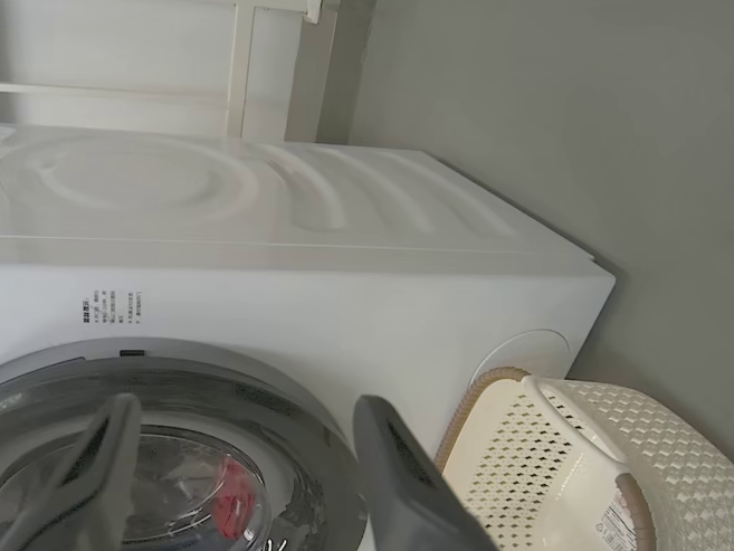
Nearer to camera: the surface at (641, 262), or the surface at (184, 253)?
The surface at (184, 253) is closer to the camera.

From the camera's point of view, is the surface at (175, 515) more than 100 cm away? Yes or no?
no

Does the surface at (248, 91) or the surface at (351, 250) sit farther from the camera?
The surface at (248, 91) lies farther out.

What distance separates the surface at (641, 262) from the surface at (9, 214)?
About 56.8 cm.

Depth of the surface at (9, 214) from the viewer?
43.0 cm.

Give me the depth of the surface at (56, 360).
Its depth is about 38.2 cm.

how far apart the surface at (175, 515) and the surface at (248, 91)
Straight line: 87.4 cm.

